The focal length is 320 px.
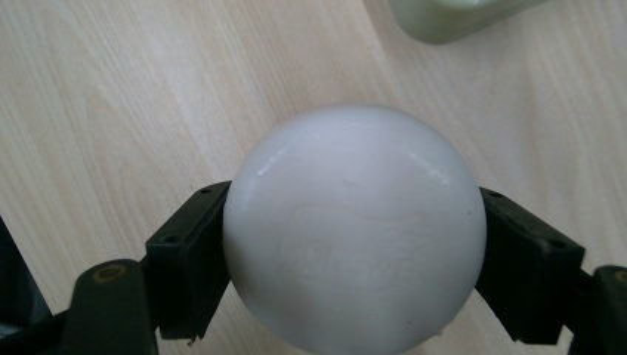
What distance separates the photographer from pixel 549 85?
0.476 ft

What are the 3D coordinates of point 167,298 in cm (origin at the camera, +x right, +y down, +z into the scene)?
(-3.0, 2.5, 6.7)

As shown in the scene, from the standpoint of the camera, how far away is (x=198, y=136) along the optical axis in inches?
6.06

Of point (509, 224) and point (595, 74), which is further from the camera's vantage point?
point (595, 74)

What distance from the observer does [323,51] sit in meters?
0.148

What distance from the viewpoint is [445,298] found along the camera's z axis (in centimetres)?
7.0

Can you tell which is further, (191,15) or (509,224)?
(191,15)

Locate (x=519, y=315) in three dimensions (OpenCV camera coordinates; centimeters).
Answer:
(4.5, 3.0, 6.9)

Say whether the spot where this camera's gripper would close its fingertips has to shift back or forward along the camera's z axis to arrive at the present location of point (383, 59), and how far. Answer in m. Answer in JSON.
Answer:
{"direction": "forward", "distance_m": 0.035}

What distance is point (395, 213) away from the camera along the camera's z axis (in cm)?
6.6

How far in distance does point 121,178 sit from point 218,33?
0.084 meters

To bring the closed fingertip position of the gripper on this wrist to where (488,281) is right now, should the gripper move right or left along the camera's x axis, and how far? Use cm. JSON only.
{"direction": "right", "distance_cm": 3.5}

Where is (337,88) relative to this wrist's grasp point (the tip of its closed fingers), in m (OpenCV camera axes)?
(0.003, -0.048, 0.037)

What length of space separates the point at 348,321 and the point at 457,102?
117 millimetres

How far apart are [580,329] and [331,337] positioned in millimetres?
49

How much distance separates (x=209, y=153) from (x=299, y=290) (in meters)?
0.103

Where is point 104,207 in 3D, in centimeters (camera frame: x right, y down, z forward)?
(-10.4, 1.5, 15.9)

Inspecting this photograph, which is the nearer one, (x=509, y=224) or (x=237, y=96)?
(x=509, y=224)

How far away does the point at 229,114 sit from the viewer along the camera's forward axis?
15.2 centimetres

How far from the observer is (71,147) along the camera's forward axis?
0.514ft

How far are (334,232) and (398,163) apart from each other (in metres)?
0.019

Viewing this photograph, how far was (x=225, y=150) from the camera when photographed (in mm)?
154

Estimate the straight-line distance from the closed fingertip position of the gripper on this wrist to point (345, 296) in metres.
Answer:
0.047

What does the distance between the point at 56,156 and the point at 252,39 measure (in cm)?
11.2

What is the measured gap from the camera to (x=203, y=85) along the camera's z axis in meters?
0.152
